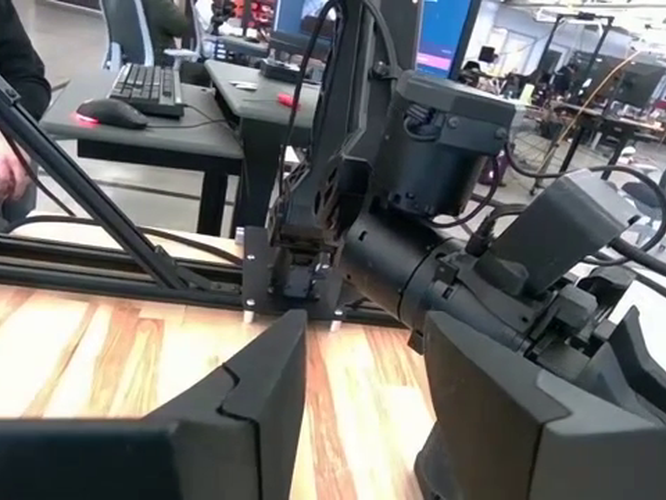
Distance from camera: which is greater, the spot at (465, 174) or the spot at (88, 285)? the spot at (88, 285)
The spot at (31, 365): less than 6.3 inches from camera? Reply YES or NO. NO
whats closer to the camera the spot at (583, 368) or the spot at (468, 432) the spot at (468, 432)
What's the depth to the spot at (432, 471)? about 14.9 inches
